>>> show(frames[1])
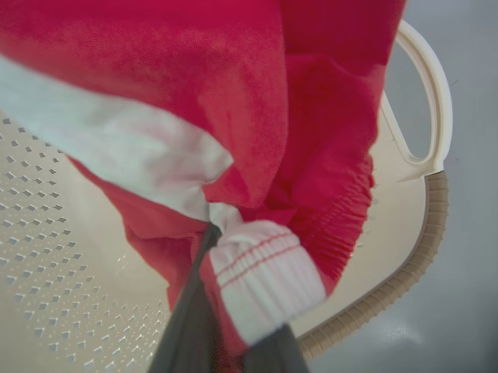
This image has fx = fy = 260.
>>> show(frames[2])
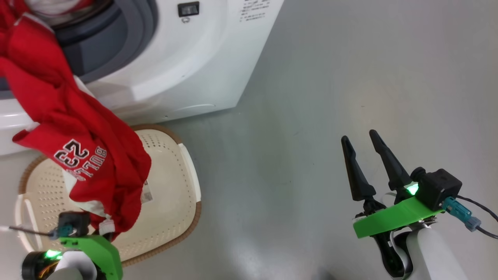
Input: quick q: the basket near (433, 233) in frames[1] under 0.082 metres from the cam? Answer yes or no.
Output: No
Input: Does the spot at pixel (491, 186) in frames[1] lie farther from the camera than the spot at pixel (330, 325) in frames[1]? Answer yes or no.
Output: Yes
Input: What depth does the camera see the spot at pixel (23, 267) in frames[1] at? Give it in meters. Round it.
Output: Roughly 0.16 metres.
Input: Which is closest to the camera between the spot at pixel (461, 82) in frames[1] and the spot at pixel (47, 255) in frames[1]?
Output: The spot at pixel (47, 255) in frames[1] is closest.
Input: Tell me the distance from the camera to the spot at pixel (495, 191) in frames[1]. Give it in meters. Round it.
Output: That's 0.35 metres.
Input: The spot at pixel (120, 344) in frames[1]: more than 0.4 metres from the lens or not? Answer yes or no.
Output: No
